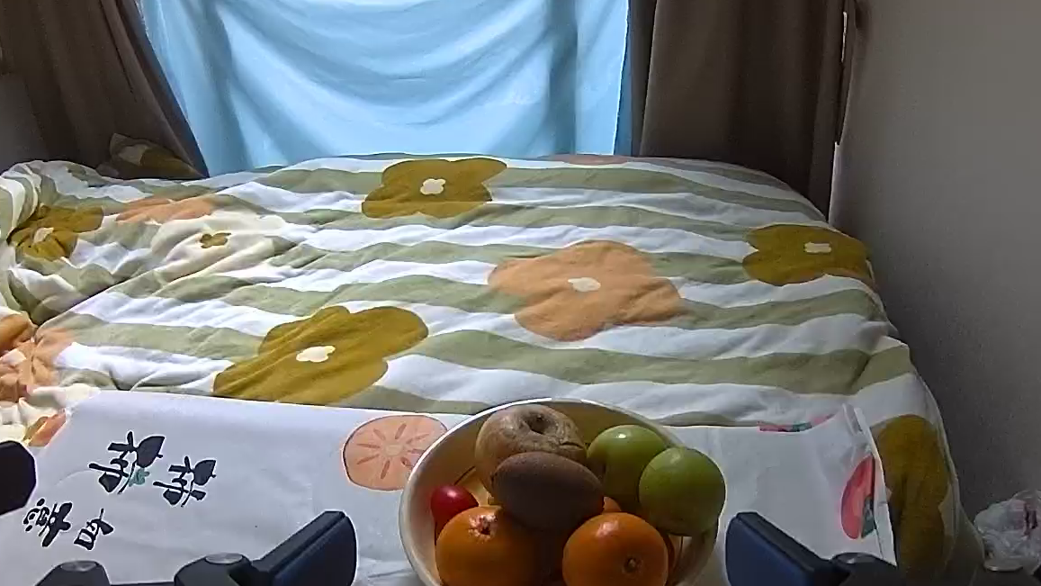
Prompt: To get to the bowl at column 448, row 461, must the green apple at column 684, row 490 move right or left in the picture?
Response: left

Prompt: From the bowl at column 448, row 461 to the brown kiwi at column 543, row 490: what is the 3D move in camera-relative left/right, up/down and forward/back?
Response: right: 66 millimetres, then down: 2 millimetres, then back: 94 millimetres

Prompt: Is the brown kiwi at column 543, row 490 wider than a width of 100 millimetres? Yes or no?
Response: no

